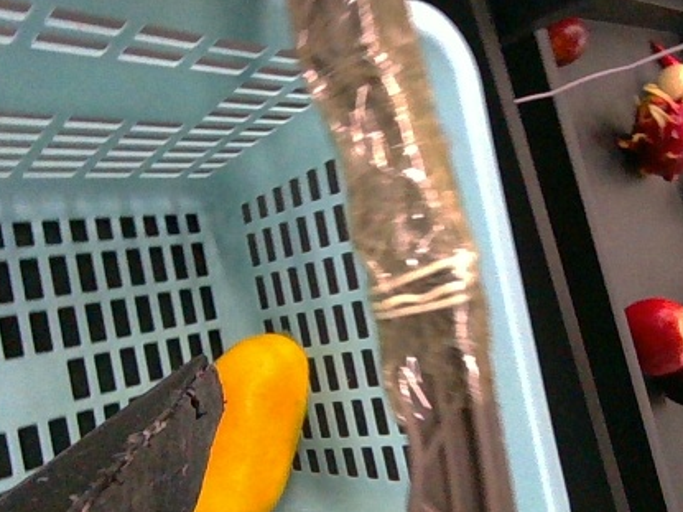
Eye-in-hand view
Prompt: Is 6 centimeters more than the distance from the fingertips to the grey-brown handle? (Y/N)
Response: Y

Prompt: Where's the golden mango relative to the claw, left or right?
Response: left

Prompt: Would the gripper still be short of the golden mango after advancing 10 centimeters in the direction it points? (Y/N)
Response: Y

